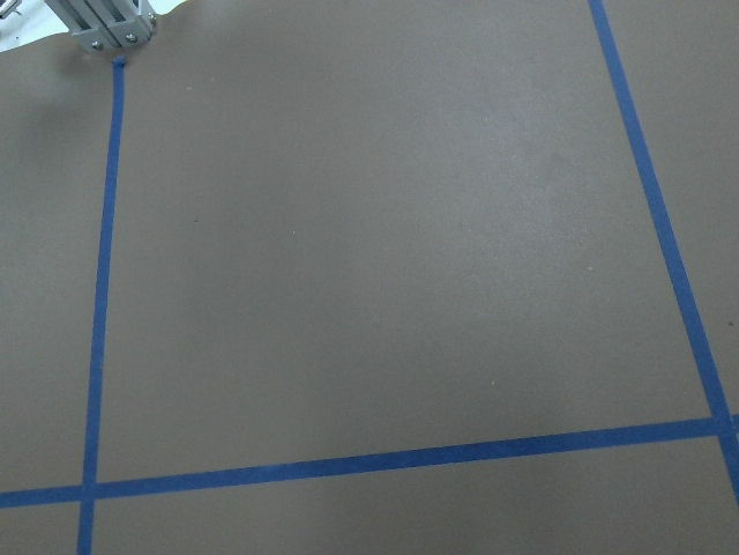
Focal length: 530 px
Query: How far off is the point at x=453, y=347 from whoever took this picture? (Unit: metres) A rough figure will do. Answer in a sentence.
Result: It's roughly 0.34 m from the lens.
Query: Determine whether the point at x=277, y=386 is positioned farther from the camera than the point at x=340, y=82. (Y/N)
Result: N.
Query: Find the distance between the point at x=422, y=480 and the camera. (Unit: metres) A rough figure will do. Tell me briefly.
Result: Approximately 0.32 m.
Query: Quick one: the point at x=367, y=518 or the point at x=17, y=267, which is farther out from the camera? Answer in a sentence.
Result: The point at x=17, y=267 is deeper.
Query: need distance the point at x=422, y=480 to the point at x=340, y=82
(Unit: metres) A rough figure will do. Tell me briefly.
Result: 0.30 m
